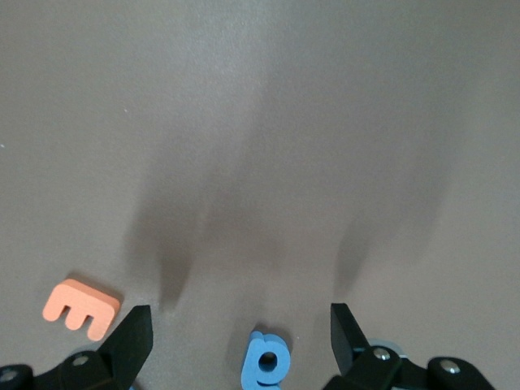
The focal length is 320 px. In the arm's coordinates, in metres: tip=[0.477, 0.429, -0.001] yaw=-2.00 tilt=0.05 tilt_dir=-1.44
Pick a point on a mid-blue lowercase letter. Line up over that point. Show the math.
Mid-blue lowercase letter: pixel (267, 364)
Going straight down, the gripper lands at: (241, 307)
Error right in the picture ~ 0.014 m
Error up in the picture ~ -0.032 m
Picture right, in the arm's axes = (cos(yaw), sin(yaw)) = (cos(-2.00), sin(-2.00)) = (-0.416, -0.909)
Picture up, in the arm's axes = (-sin(yaw), cos(yaw)) = (0.909, -0.416)
Move = error right * picture right + error up * picture up = 0.014 * (-0.416, -0.909) + (-0.032) * (0.909, -0.416) = (-0.035, 0.001) m
Target = tip + move = (0.477, 0.429) + (-0.035, 0.001) = (0.442, 0.430) m
Length of the move = sqrt((-0.035)**2 + 0.001**2) = 0.035 m
Lined up before moving (within 0.02 m)? 0.035 >= 0.02, so no
